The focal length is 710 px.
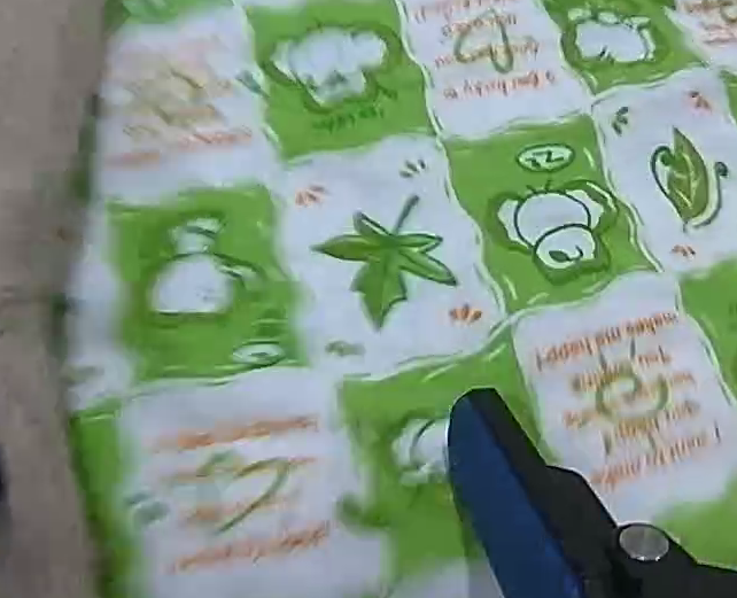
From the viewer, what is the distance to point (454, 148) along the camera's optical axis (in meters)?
0.161

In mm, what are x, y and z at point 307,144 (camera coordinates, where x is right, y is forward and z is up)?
(-14, 160, 35)

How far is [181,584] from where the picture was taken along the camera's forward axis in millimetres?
121

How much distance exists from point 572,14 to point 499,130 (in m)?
0.046

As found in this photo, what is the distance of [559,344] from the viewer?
0.472 feet

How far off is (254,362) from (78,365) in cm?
3.7

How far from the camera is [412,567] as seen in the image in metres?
0.124

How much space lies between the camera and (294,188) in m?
0.156

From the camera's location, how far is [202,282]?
0.484ft

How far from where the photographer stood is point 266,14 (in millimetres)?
172

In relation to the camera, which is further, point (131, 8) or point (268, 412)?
point (131, 8)

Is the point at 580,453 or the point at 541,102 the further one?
the point at 541,102

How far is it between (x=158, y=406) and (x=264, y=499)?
0.029 metres

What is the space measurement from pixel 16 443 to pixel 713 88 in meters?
0.184

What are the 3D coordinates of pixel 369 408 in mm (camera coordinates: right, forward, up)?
(0, 137, -21)

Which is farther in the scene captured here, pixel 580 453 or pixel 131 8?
pixel 131 8

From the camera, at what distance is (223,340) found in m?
0.142

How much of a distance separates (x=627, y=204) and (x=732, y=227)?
29 mm

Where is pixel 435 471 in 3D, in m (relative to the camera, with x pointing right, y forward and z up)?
(0.013, 0.132, -0.032)

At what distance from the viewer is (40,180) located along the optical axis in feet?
0.461

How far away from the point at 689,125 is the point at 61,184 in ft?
0.501
